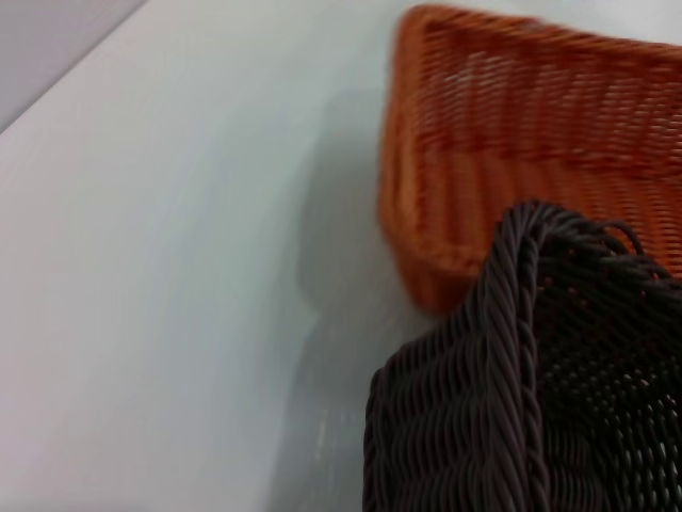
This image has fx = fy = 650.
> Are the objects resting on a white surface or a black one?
white
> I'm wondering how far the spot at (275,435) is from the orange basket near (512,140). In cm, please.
approx. 27.0 centimetres
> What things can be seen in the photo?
two woven baskets, a white surface
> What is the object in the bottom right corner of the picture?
a dark woven basket
